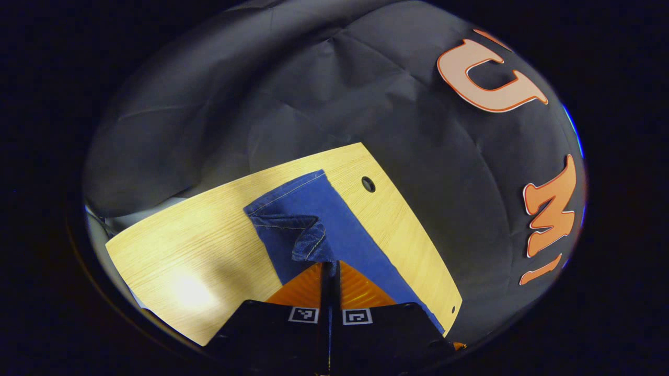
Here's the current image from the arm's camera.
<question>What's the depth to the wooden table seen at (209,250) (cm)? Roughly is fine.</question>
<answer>17 cm</answer>
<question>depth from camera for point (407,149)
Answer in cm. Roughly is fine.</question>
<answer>50 cm</answer>
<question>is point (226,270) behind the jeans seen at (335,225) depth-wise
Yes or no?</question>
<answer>no</answer>
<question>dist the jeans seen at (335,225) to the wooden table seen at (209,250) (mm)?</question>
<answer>243 mm</answer>
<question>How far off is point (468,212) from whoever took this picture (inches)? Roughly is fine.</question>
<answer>18 in</answer>
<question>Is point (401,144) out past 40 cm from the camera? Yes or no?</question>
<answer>yes</answer>
